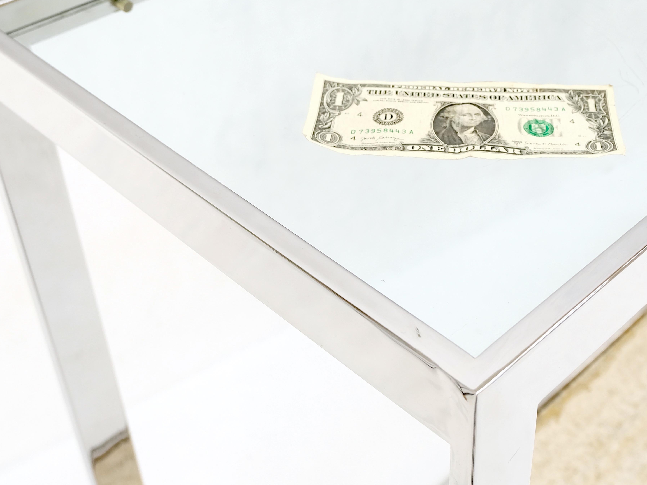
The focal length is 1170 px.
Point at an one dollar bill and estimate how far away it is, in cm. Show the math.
Pixel: (463, 118)
Edges: (309, 114), (616, 122)
Size in pixels = √((616 − 309)² + (122 − 114)²) = 307 px
True size ≈ 15.4 cm
Distance from the camera = focal length × true size ÷ size in pixels = 1170 × 15.4 ÷ 307 = 58.7 cm
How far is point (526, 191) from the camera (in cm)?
55.3
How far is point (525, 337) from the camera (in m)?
0.46
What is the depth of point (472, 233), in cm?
53.6
